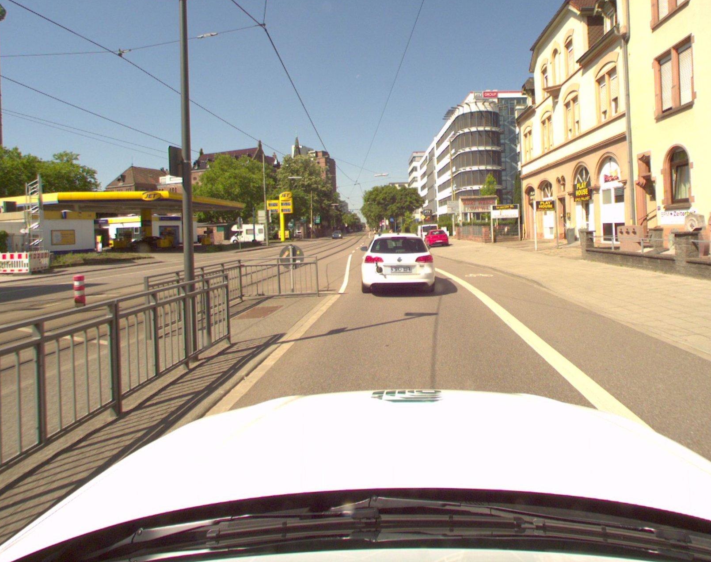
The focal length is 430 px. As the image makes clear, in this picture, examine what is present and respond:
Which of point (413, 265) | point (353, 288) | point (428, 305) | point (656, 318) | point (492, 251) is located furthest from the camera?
point (492, 251)

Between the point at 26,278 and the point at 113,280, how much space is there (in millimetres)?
6988

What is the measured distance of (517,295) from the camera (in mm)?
9175

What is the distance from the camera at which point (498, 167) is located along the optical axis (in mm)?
65094

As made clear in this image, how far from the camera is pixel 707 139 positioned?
11807 millimetres

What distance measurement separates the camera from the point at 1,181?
69.5 metres

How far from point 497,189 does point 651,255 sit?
2337 inches

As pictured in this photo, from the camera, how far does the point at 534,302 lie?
8259 mm

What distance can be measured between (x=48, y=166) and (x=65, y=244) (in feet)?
147

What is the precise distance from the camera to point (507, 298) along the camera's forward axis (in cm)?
886

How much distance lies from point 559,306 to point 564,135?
19.3 metres

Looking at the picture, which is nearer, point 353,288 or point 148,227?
point 353,288

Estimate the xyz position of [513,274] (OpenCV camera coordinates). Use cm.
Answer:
(502, -21, 1310)

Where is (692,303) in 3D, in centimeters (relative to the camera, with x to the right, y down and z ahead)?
(592, 40, 702)

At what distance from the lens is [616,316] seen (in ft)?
22.5

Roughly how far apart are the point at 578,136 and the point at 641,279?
1415 centimetres

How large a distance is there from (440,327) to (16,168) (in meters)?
86.6

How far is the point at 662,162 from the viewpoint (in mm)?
14428

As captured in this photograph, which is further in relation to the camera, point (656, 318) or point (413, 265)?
point (413, 265)

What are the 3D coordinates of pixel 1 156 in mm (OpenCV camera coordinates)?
(-55204, -19801, 72146)

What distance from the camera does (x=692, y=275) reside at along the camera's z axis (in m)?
9.10

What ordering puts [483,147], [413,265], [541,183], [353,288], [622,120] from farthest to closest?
1. [483,147]
2. [541,183]
3. [622,120]
4. [353,288]
5. [413,265]

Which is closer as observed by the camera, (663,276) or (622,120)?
(663,276)
